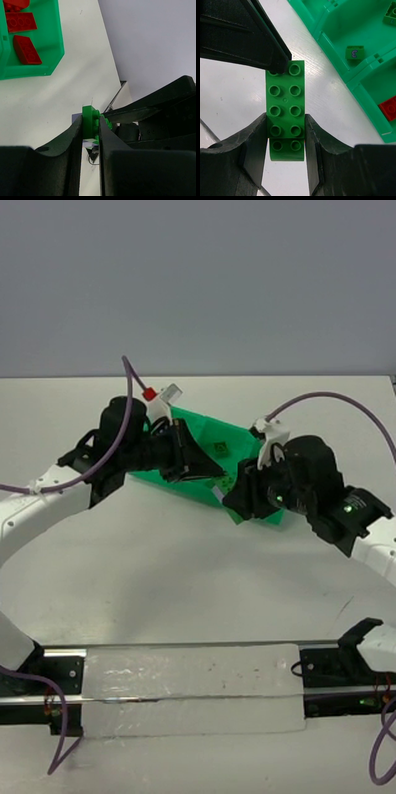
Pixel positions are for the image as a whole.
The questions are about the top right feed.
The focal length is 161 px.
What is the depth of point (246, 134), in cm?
9.3
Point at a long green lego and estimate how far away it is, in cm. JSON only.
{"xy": [285, 92], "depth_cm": 12.3}
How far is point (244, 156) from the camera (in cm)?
7.5
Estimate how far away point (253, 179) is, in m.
0.091
